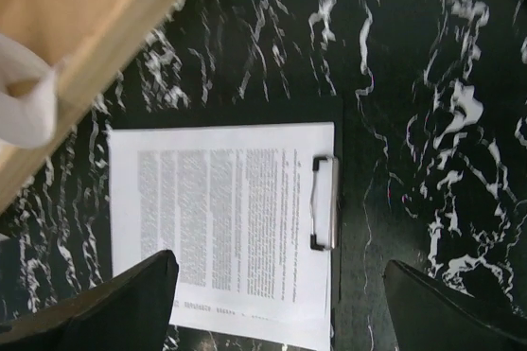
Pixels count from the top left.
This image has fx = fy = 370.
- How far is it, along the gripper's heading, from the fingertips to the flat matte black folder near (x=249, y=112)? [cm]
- around 26.8 cm
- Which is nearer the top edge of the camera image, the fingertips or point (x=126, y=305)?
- the fingertips
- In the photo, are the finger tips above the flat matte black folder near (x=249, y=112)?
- no
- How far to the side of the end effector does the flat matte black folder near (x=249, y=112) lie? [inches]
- 1.2 in to the left
